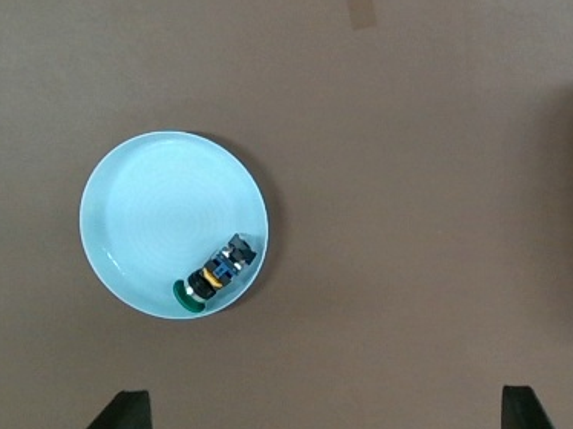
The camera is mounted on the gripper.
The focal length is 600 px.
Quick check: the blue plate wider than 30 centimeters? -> No
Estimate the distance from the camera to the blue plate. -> 58.3 centimeters
